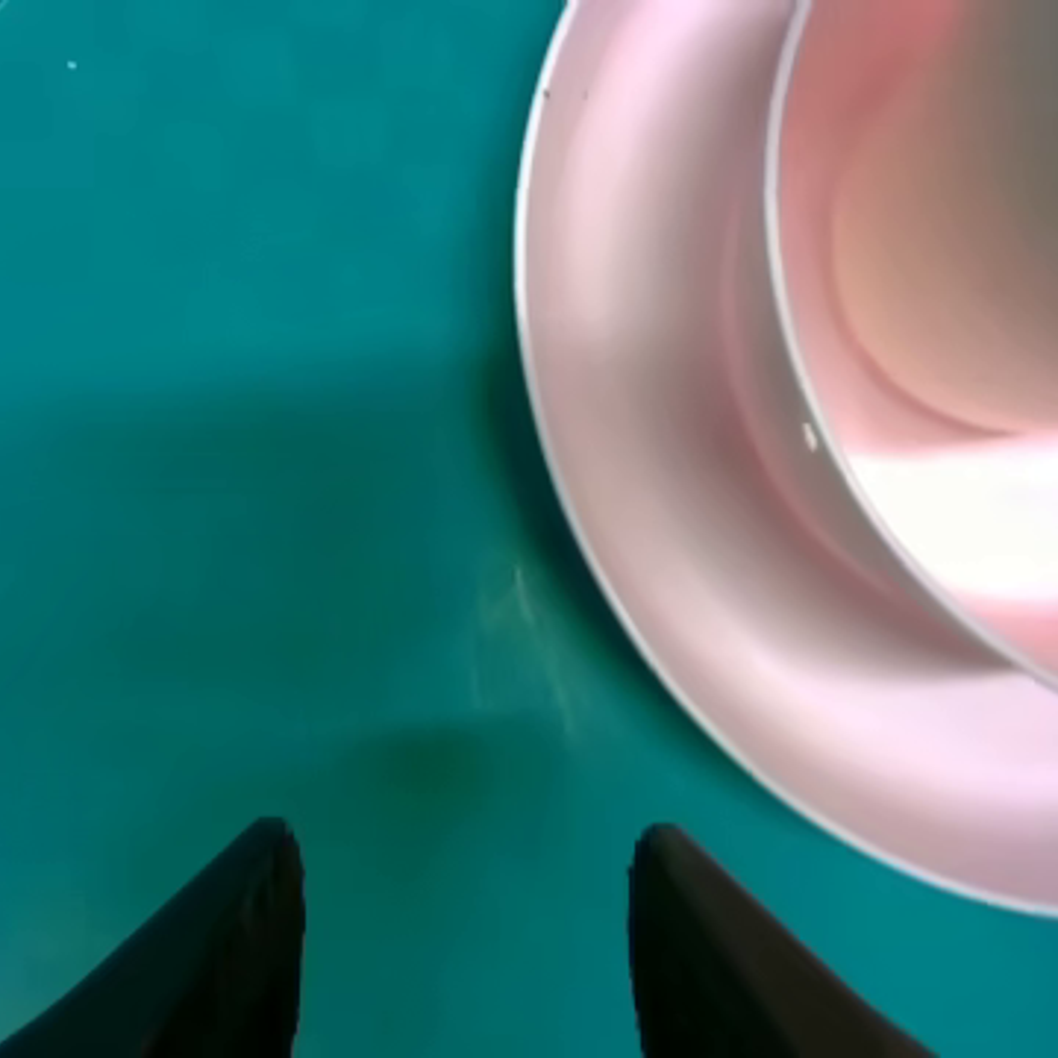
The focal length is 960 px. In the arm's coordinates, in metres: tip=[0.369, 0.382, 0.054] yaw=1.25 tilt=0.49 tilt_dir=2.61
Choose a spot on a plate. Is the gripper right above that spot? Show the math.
Plate: pixel (709, 662)
Spot straight below the gripper: (425, 765)
Gap right in the image ~ 0.041 m
Gap up in the image ~ 0.017 m
Image right, in the arm's axes = (cos(yaw), sin(yaw)) = (cos(1.25), sin(1.25)) = (0.315, 0.949)
Image up, in the arm's axes = (-sin(yaw), cos(yaw)) = (-0.949, 0.315)
Move = gap right * image right + gap up * image up = 0.041 * (0.315, 0.949) + 0.017 * (-0.949, 0.315) = (-0.003, 0.044) m
Goal = tip + move = (0.369, 0.382) + (-0.003, 0.044) = (0.366, 0.426) m
Distance to move = sqrt((-0.003)**2 + 0.044**2) = 0.044 m
Lined up (within 0.02 m)? 0.044 >= 0.02, so no
